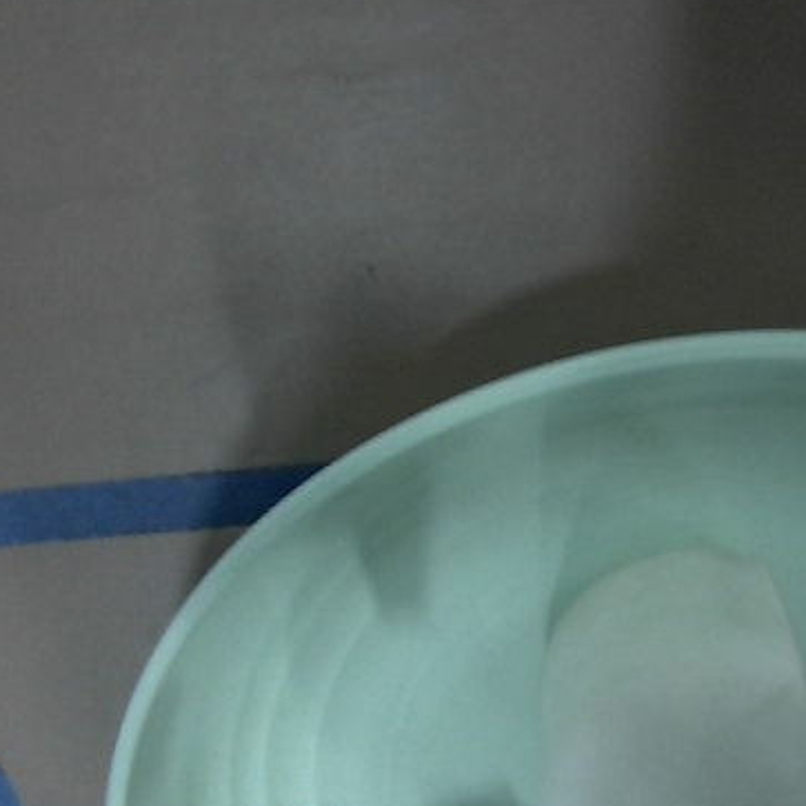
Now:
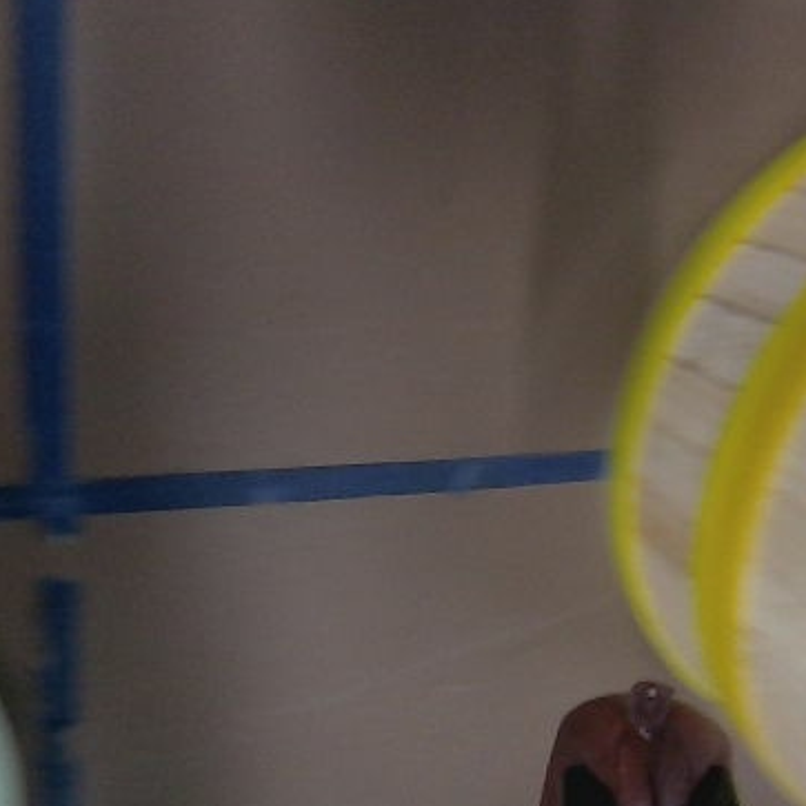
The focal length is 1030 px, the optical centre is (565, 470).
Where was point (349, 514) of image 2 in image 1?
out of view
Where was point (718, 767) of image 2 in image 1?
on the gripper
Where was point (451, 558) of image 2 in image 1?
out of view
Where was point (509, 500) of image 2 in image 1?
out of view
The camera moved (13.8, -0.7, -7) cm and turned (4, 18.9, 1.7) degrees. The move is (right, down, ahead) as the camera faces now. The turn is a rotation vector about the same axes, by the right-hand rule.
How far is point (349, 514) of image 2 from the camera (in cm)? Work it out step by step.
Same point in image 1: out of view, so can't triangulate
Depth by eye ≈ 27.2 cm
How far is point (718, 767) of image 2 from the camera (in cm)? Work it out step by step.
Same point in image 1: it moves with the camera, so can't triangulate
Depth by eye ≈ 15.2 cm
